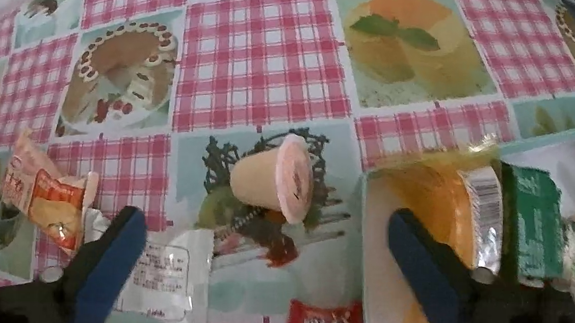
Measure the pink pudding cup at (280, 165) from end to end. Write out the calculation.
Physical span ≈ 4.1 cm
Edges: (262, 207), (294, 134)
Apparent span = √((294 - 262)² + (207 - 134)²) = 80 px
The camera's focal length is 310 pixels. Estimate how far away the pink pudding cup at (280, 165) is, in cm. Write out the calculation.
Depth = focal length · physical span / apparent span = 310 · 4.1 / 80 = 15.9 cm
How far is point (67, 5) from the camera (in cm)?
28.6
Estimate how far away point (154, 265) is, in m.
0.158
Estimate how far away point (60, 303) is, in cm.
5.4
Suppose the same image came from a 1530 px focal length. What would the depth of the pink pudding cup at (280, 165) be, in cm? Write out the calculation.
Depth = focal length · physical span / apparent span = 1530 · 4.1 / 80 = 78.4 cm
